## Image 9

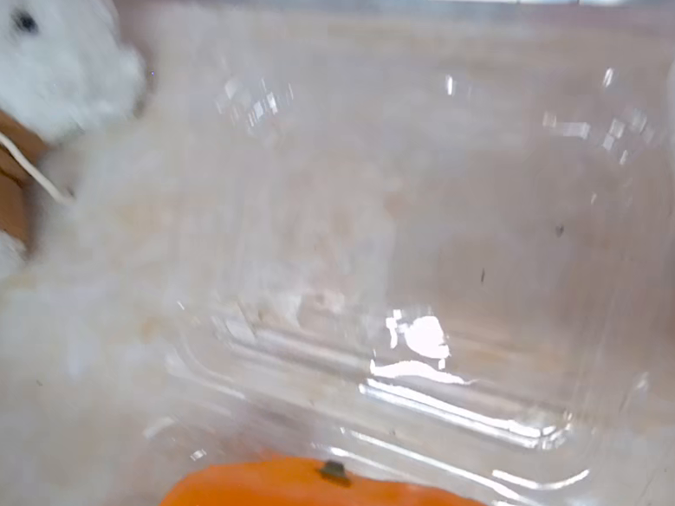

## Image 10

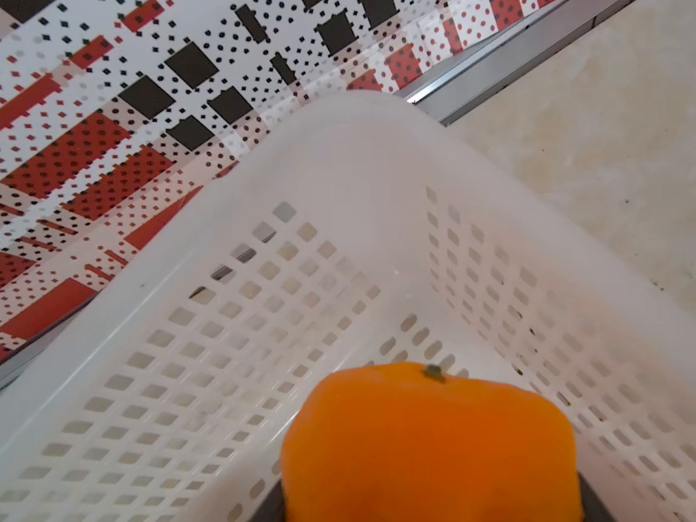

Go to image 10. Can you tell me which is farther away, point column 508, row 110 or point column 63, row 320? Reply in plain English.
point column 63, row 320

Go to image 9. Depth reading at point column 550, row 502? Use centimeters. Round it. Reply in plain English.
Looks like 27cm.

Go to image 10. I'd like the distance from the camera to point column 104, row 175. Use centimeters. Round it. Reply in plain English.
It's about 27cm away.

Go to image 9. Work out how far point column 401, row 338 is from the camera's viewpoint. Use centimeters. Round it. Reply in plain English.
Close to 31cm.

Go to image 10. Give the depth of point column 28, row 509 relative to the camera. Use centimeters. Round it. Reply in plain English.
Roughly 18cm from the viewpoint.

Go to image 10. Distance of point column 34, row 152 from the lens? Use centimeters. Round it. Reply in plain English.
Roughly 25cm from the viewpoint.

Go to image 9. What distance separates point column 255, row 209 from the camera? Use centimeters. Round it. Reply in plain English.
The depth is 36cm.

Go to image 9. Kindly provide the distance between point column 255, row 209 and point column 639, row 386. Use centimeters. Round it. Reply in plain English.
About 23cm.

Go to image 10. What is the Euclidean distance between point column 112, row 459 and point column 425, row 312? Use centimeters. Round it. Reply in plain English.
That's roughly 15cm.

